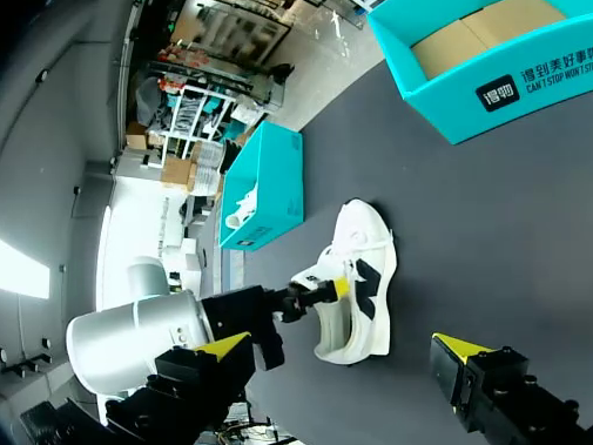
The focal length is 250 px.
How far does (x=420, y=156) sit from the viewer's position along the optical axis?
0.374 meters

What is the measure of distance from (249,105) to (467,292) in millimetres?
3480

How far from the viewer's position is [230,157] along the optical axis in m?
1.716

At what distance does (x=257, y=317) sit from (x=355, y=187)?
0.341m

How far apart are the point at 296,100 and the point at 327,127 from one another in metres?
2.477

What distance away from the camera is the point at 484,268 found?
0.254 meters

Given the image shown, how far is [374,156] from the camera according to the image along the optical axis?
0.472 meters

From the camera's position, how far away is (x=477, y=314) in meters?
0.248

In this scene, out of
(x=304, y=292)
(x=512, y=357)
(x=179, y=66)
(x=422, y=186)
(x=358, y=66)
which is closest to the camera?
(x=512, y=357)

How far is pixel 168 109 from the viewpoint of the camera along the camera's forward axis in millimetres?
3115

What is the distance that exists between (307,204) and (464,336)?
0.493m

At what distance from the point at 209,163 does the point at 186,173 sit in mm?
325

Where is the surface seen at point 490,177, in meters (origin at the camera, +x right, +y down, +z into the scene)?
(0.264, -0.072, 0.263)

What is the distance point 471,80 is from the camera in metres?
0.197

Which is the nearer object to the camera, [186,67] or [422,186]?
[422,186]

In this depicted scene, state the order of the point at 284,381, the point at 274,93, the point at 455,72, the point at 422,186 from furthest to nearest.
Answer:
the point at 274,93 → the point at 284,381 → the point at 422,186 → the point at 455,72

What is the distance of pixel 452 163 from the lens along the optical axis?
32.0cm

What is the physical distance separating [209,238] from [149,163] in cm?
380.1

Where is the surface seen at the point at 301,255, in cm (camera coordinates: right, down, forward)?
(1.2, 8.6, 64.3)

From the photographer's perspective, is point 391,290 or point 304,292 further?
point 391,290

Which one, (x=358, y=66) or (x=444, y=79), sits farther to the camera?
(x=358, y=66)

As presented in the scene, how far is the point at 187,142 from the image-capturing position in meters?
4.005

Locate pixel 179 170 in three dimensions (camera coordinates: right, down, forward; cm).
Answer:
(-141.7, -63.1, 267.5)
